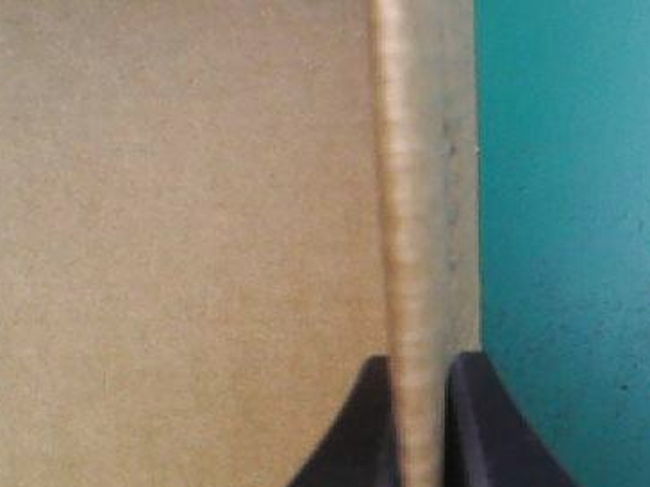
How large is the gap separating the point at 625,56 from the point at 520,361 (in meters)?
0.154

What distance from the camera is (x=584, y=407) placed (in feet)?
1.194

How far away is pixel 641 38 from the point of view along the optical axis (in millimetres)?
405

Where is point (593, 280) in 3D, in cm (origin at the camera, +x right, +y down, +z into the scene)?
(11.7, 1.7, 37.9)

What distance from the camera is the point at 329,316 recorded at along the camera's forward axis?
7.58 inches

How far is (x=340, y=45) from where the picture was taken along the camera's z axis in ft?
0.601

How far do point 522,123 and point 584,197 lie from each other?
0.171 feet

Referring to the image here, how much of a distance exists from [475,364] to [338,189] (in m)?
0.080

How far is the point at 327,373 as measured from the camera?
0.194 metres

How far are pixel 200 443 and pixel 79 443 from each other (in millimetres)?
30

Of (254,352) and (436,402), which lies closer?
(436,402)

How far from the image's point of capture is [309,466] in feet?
0.298

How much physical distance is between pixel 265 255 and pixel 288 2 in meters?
0.055

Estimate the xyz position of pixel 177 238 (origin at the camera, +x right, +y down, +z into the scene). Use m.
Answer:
(-0.032, -0.001, 0.199)

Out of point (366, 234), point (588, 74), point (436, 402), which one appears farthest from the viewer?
point (588, 74)

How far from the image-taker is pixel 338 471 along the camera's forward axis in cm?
9.0

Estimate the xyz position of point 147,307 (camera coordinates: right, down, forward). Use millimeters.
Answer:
(-39, 14, 204)

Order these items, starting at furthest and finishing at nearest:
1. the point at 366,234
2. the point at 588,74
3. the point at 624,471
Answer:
the point at 588,74, the point at 624,471, the point at 366,234

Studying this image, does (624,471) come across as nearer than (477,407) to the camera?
No

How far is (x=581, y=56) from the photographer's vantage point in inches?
16.46

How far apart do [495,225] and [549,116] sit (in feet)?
0.197

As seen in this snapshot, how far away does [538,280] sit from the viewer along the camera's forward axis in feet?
1.285

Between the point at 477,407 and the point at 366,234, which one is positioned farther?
the point at 366,234
